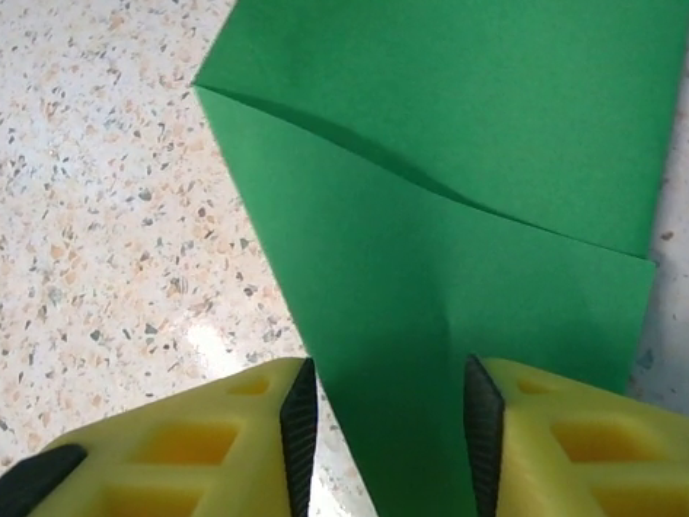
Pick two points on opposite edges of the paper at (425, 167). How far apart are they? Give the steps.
Actual size ≈ 8.9 cm
Endpoints: (216, 134), (654, 203)
Apparent size = √((654 − 216)² + (203 − 134)²) = 443 px
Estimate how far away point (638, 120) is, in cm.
12.3
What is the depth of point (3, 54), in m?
0.202
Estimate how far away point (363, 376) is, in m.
0.111
